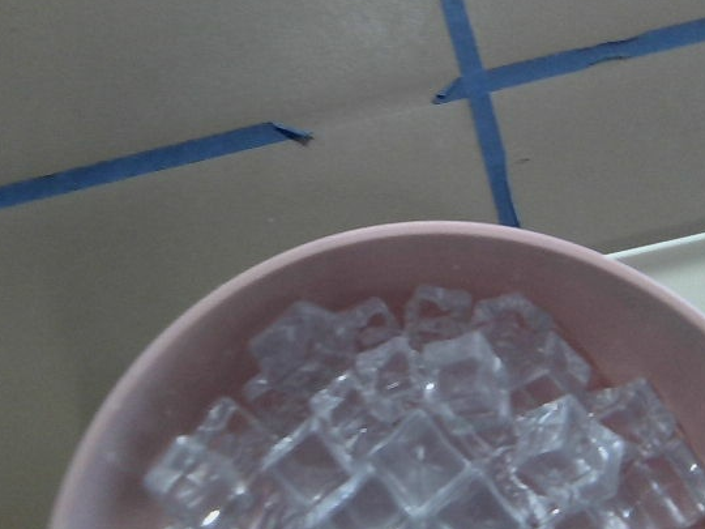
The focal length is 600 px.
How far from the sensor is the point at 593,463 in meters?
0.181

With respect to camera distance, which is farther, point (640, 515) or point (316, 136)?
point (316, 136)

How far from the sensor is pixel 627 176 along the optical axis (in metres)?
0.256

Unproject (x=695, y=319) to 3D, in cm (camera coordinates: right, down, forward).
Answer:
(8.5, 1.4, 15.1)

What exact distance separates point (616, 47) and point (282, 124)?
0.488 ft

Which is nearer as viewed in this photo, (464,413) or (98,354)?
(464,413)

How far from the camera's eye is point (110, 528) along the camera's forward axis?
17.0 centimetres

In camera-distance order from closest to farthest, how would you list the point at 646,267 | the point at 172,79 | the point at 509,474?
the point at 509,474
the point at 646,267
the point at 172,79

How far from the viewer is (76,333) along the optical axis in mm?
258

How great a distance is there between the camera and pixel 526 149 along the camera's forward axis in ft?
0.849

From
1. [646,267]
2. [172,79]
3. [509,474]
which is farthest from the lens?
[172,79]

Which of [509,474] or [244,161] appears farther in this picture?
[244,161]

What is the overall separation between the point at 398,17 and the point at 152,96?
0.115 meters

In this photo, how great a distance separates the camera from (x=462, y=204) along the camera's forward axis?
25.7cm

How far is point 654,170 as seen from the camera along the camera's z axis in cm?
25.5

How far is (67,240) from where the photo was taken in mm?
262

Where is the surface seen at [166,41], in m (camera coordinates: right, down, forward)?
(-0.084, -0.100, 0.270)

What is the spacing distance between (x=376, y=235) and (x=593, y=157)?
14.7 cm

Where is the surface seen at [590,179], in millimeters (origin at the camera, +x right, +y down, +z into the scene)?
(101, -36, 256)

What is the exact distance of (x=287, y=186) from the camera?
0.856 ft

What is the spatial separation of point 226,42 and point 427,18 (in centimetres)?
9.0

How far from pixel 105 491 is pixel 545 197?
0.646ft
